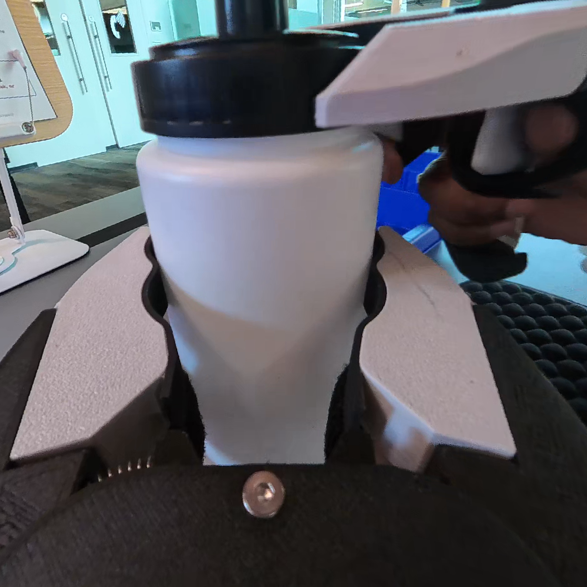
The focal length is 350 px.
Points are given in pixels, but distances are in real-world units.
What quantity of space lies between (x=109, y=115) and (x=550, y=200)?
552.4 centimetres

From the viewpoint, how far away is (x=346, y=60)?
0.07 metres

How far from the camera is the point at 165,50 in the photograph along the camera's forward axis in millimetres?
64

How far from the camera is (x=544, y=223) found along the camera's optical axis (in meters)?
0.15

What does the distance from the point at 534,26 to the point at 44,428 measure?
0.12m

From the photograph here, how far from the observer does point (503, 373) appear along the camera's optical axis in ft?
0.25

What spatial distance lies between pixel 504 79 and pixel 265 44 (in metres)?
0.05

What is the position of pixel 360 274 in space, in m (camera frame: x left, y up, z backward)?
(-0.018, 0.006, -0.100)

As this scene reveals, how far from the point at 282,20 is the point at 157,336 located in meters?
0.08

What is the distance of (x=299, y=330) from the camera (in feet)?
0.32

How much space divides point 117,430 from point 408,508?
4.8 centimetres

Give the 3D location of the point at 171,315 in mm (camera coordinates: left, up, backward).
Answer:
(38, -6, -106)

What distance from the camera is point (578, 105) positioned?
8.7cm

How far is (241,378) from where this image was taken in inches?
4.10

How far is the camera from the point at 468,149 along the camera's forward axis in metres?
0.10

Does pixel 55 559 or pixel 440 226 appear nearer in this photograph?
pixel 55 559

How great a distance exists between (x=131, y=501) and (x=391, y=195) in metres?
0.46

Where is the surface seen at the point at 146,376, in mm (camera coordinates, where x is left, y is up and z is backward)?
(30, -16, -71)

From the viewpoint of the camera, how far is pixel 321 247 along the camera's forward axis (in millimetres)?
84
